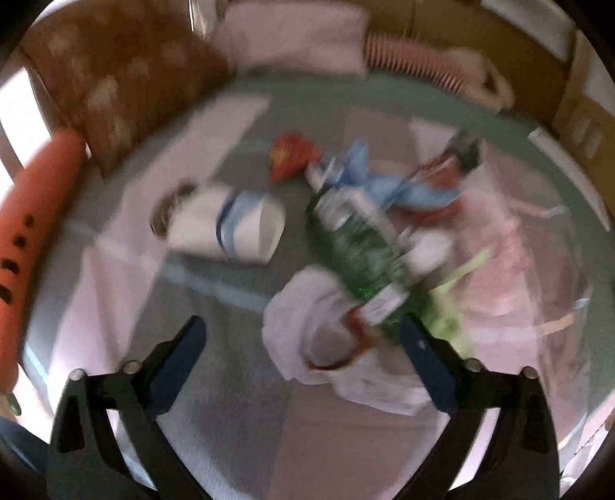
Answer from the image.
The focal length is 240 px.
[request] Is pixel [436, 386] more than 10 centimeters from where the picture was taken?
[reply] Nope.
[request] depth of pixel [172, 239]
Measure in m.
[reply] 0.180 meters.
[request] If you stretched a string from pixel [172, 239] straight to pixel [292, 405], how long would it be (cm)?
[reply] 16.3 centimeters.
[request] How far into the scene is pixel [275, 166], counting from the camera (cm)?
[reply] 25.2 centimeters.
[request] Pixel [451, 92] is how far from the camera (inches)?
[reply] 22.1 inches.
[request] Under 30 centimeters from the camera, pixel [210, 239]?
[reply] Yep.
